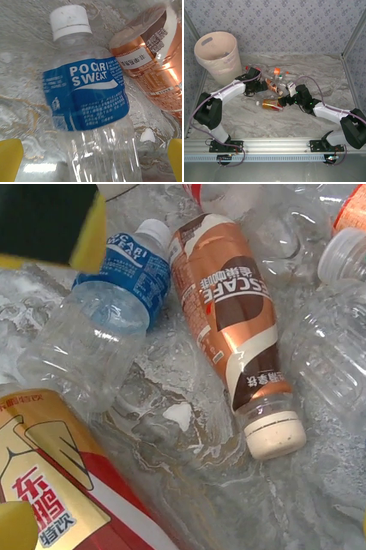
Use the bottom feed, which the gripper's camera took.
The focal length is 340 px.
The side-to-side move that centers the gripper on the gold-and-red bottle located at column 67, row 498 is 5.7 cm to the left.
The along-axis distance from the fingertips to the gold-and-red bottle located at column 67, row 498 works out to 4.0 cm.
